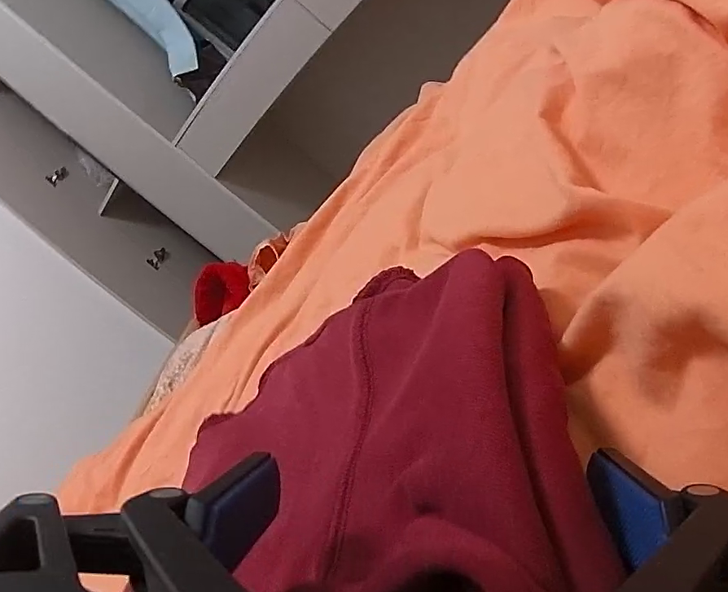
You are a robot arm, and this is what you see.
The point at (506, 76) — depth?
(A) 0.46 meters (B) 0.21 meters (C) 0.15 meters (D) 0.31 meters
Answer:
A
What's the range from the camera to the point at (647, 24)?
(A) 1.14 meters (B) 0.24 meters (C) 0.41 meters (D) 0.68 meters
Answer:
B
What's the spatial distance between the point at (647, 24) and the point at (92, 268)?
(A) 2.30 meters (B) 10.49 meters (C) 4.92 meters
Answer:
A
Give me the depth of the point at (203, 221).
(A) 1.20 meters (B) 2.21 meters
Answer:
B
